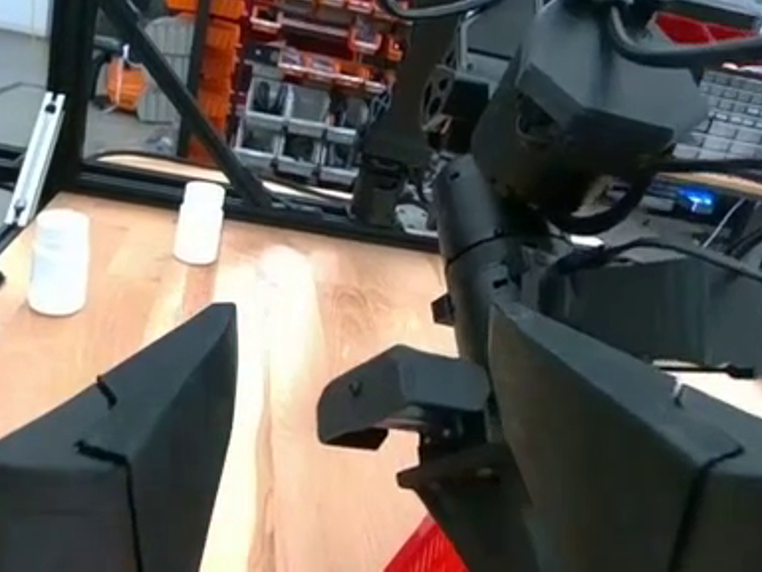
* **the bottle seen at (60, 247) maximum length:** 77 mm
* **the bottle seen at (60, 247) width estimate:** 38 mm
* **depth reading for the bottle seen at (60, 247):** 456 mm
